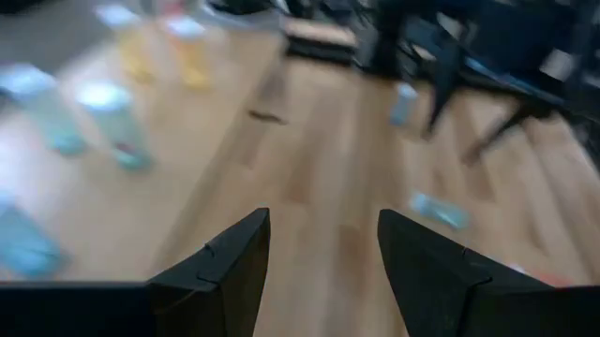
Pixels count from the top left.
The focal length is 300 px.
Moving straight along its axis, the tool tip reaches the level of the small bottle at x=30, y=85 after 109mm.
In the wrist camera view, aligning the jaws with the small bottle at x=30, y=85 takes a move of 190mm to the left and 41mm up.
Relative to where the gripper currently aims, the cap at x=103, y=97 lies 140mm to the left and 33mm up.
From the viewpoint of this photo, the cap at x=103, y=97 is 196mm away.
